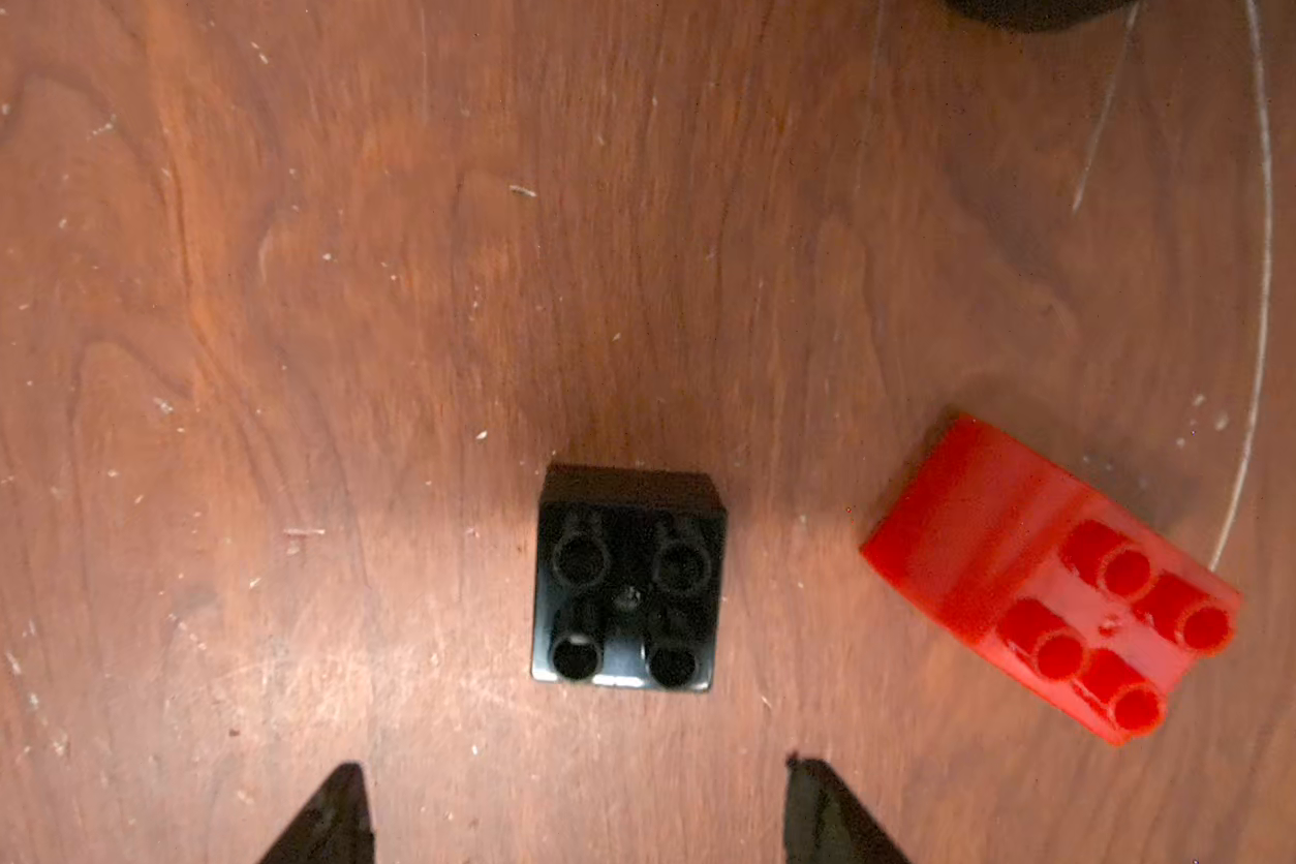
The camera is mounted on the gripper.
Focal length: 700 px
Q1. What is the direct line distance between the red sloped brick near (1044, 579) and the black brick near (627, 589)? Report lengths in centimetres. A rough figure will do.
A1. 7 centimetres

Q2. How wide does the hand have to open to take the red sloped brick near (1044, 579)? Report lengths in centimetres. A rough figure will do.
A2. 3 centimetres

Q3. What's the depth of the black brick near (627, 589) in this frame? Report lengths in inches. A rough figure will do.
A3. 5 inches

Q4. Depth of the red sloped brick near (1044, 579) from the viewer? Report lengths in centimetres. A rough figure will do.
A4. 12 centimetres

